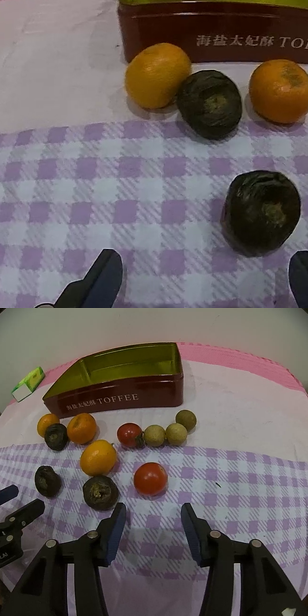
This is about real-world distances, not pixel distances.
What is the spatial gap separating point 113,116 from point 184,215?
0.08 meters

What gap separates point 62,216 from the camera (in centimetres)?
14.9

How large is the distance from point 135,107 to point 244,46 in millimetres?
89

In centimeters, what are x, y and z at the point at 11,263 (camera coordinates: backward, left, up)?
(-13.6, 8.1, -5.8)

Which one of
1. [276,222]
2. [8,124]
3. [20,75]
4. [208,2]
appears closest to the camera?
[276,222]

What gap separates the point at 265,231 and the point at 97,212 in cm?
8.5

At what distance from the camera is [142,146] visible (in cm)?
16.7

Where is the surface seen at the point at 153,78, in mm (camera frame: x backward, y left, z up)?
(-156, 1, 42)

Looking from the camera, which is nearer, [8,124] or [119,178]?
[119,178]

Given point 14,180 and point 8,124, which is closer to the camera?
point 14,180

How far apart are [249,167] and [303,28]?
11.1 cm

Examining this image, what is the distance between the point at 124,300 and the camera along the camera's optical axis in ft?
0.40

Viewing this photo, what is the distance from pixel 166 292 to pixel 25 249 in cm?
8.0

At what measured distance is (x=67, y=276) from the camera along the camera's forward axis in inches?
5.17

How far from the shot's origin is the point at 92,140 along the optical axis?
0.17 meters

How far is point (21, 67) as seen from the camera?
0.23 metres

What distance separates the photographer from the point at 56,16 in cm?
26.8

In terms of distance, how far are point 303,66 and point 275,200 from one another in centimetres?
13.5

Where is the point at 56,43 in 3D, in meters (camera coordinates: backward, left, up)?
(-0.238, 0.092, 0.101)

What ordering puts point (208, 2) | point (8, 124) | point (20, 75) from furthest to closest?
point (20, 75), point (8, 124), point (208, 2)

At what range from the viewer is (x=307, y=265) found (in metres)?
0.09

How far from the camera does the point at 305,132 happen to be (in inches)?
6.40

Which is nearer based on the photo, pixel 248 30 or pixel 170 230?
pixel 170 230
